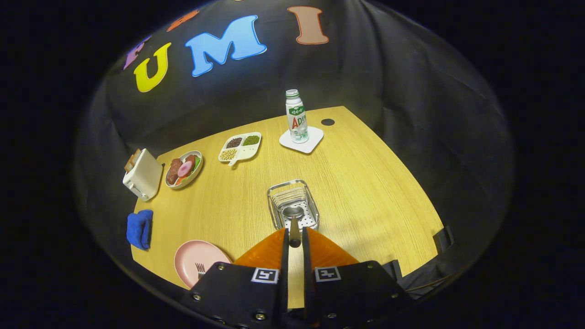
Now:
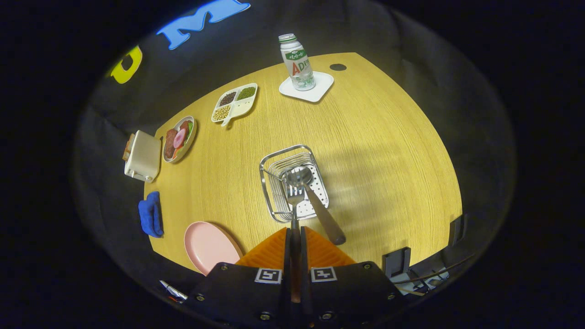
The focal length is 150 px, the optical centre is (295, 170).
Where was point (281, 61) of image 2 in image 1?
[284, 114]
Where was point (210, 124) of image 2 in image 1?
[215, 163]
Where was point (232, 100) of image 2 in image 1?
[239, 145]
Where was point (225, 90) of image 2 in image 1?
[232, 134]
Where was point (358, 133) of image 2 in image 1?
[340, 177]
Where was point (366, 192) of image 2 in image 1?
[349, 220]
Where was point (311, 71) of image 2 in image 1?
[306, 125]
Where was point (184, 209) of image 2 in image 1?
[179, 231]
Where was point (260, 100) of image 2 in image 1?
[263, 148]
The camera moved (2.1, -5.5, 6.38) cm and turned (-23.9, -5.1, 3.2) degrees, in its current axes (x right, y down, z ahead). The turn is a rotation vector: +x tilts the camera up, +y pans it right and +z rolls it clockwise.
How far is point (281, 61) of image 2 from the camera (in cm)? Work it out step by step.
In image 1: (284, 114)
Lens distortion: too large to triangulate
Depth by eye ≈ 44.7 cm
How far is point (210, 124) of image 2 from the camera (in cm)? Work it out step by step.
In image 1: (215, 163)
Lens distortion: too large to triangulate
Depth by eye ≈ 42.4 cm
